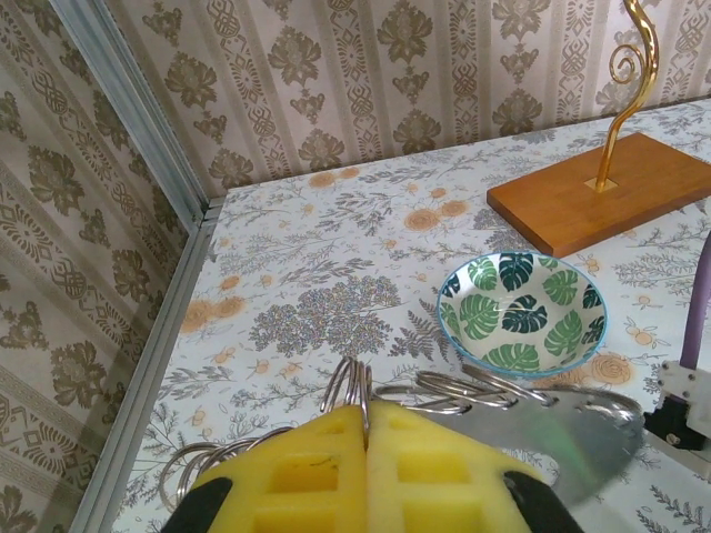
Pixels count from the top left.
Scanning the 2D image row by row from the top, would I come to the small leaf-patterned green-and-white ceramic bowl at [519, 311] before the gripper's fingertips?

yes

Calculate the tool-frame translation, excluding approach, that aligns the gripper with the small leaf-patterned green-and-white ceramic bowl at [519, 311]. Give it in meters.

0.138 m to the right, then 0.129 m down

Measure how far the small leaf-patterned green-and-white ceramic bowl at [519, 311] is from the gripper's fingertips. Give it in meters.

0.317 m

